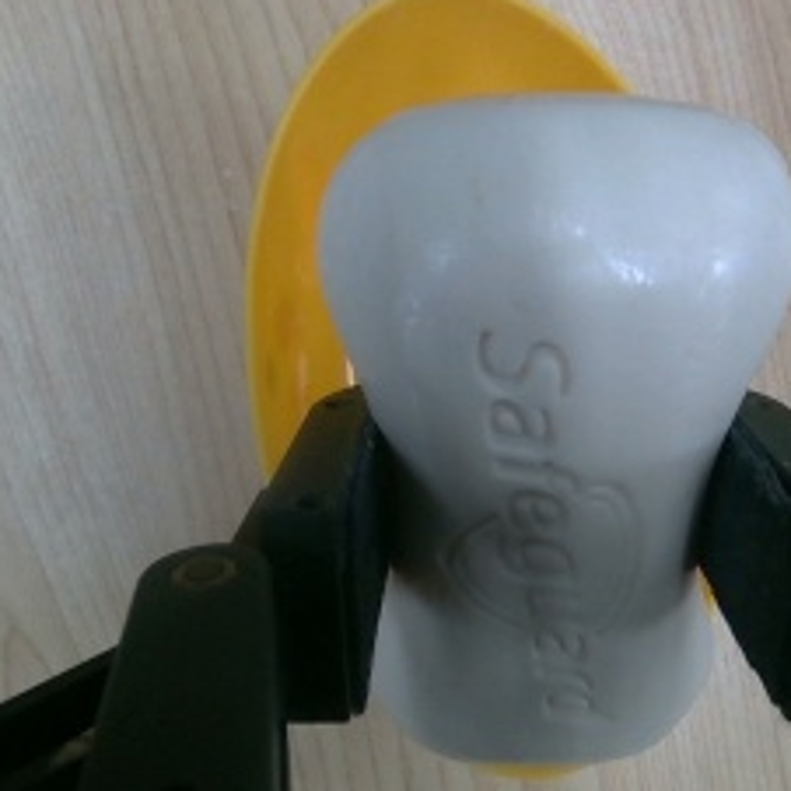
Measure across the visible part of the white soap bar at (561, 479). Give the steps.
True span ≈ 7.8 cm
Edge pixels: (561, 96), (561, 761)
Span in the image = 761 − 96 = 665 px
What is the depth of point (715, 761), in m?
0.193
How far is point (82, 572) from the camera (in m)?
0.179
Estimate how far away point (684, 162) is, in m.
0.075
